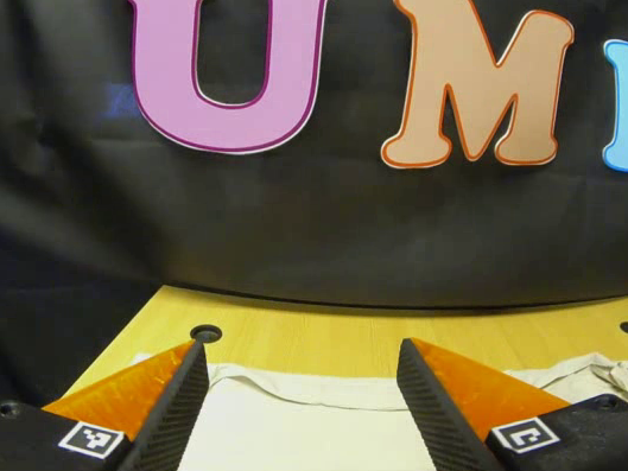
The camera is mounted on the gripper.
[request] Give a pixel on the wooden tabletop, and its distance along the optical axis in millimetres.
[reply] (x=361, y=342), 593mm
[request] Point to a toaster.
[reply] There isn't a toaster in this view.
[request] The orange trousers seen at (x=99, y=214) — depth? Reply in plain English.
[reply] This photo doesn't show any orange trousers.
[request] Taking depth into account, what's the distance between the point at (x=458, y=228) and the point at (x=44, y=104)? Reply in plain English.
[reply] ~703mm
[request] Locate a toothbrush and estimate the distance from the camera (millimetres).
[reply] I'd need a view that shows the toothbrush, and this one doesn't.
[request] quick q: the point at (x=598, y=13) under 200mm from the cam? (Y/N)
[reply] N
